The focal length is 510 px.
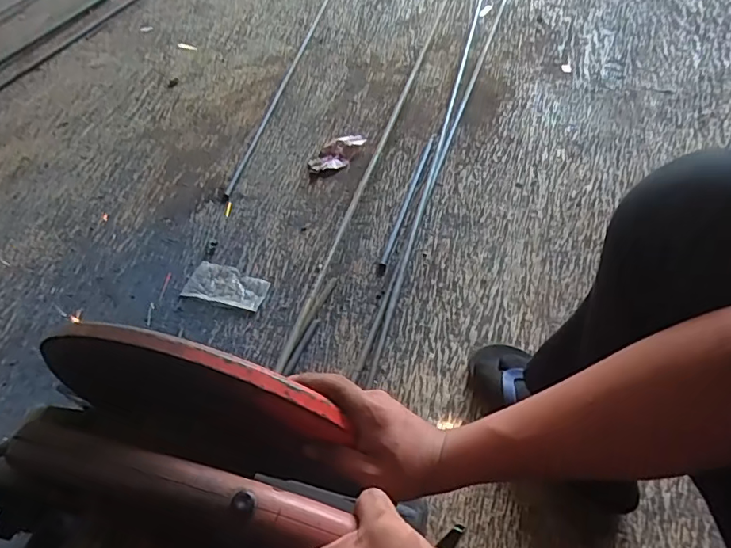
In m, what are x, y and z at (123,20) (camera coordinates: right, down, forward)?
(-0.709, -0.741, 1.501)

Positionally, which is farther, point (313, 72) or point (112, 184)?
point (313, 72)

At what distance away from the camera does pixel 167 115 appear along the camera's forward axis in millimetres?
1201

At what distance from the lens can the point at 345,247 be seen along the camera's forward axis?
92.6 centimetres

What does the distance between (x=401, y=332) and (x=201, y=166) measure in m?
0.588

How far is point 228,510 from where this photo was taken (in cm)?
32.5

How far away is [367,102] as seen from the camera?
1170 millimetres

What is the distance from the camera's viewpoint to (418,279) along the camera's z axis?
872 mm

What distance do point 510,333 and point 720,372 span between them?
20.52 inches

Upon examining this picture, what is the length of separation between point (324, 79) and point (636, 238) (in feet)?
3.270

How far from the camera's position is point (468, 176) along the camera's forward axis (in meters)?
1.003

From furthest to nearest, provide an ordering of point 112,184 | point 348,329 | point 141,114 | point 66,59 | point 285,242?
point 66,59, point 141,114, point 112,184, point 285,242, point 348,329

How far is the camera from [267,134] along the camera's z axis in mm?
1139

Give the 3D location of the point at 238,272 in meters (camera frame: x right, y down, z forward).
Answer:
(-0.226, -0.002, 0.909)

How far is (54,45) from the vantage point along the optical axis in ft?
4.754

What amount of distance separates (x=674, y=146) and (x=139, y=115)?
1.172 m

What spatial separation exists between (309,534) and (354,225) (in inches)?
26.84

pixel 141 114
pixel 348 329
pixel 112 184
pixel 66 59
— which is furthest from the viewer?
pixel 66 59

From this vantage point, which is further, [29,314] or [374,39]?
[374,39]

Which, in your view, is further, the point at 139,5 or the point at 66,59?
the point at 139,5

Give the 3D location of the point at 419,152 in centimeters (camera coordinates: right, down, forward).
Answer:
(11.0, -25.0, 105.5)

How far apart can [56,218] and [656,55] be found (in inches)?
54.11

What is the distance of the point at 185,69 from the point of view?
1312mm
